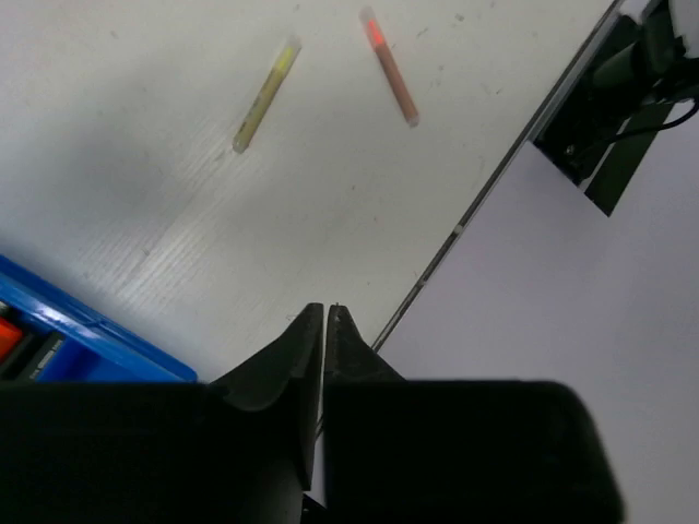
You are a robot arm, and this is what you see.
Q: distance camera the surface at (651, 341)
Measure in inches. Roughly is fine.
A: The surface at (651, 341) sits about 18 inches away.
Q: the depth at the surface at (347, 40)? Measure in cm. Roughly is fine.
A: 41 centimetres or so.
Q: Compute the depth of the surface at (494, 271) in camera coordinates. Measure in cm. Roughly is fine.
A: Approximately 42 centimetres.
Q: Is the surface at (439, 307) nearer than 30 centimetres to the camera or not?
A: nope
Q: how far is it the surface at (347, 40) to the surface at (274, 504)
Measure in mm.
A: Just about 428 millimetres.
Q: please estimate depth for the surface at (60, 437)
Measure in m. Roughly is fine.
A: Roughly 0.03 metres from the viewpoint.
